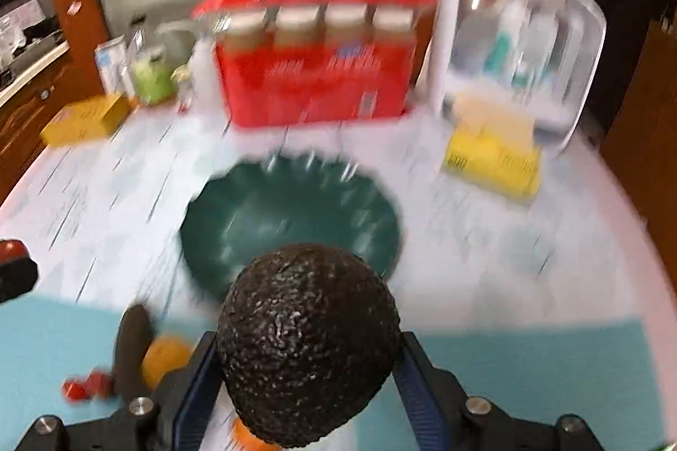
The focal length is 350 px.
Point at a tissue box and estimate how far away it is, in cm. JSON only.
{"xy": [88, 119], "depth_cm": 52.4}
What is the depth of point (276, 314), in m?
0.092
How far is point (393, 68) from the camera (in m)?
0.438
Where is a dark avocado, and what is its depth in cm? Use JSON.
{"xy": [308, 333], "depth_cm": 8.9}
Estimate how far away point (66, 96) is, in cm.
133.1
